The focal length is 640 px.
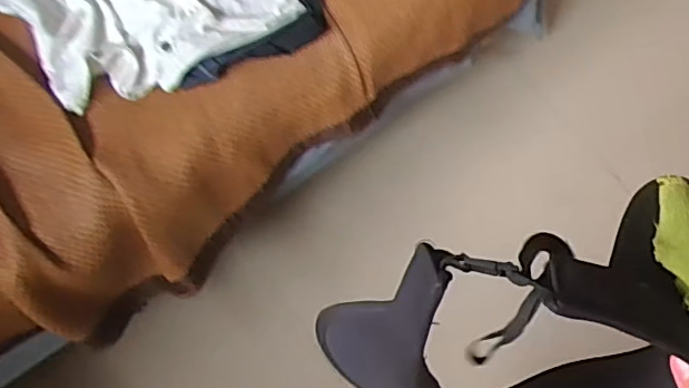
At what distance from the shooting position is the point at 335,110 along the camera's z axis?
1.136 meters

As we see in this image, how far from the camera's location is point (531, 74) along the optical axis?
1592mm

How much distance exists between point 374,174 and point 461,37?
375 mm

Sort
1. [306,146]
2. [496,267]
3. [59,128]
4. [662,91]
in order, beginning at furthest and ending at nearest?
[662,91]
[306,146]
[59,128]
[496,267]

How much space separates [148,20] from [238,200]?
1.062 feet

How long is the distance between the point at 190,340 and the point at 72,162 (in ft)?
1.552

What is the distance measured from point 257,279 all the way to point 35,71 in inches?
22.52

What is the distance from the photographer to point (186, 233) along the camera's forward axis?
1.124 metres

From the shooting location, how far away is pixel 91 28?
3.624ft

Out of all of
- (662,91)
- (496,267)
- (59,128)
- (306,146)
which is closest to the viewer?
(496,267)

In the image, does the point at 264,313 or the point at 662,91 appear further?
the point at 662,91

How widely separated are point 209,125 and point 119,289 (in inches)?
12.61

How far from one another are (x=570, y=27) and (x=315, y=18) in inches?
35.96

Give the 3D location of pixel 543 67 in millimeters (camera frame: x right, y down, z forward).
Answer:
(528, -335, 1619)

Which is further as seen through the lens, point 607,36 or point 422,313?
point 607,36

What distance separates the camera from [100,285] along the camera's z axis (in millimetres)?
1115

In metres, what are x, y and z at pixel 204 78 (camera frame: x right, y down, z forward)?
(-0.216, -0.184, 1.072)

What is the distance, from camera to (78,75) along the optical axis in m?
1.077

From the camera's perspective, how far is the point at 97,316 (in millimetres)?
1138

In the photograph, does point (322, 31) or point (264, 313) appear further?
point (264, 313)

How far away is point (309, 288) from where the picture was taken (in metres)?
1.495

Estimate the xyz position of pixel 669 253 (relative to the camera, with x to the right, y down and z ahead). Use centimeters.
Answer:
(17.3, 3.2, 31.6)

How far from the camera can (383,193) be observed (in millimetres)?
1478
